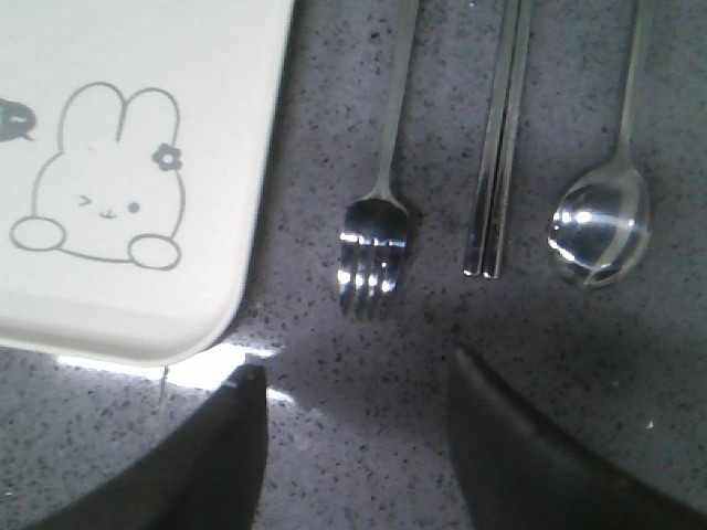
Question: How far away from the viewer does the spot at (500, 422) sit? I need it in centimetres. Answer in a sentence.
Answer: The spot at (500, 422) appears at a camera distance of 8.5 centimetres.

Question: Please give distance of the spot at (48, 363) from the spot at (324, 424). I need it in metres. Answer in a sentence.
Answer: The distance from the spot at (48, 363) to the spot at (324, 424) is 0.111 metres.

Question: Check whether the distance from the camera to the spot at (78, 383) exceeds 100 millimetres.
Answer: Yes.

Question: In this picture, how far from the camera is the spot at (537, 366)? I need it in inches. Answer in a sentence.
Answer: From the viewpoint of this photo, the spot at (537, 366) is 8.3 inches away.

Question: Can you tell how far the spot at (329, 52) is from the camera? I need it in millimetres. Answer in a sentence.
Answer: From the viewpoint of this photo, the spot at (329, 52) is 222 millimetres away.

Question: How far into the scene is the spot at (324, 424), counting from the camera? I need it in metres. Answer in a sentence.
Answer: Relative to the camera, the spot at (324, 424) sits at a depth of 0.210 metres.

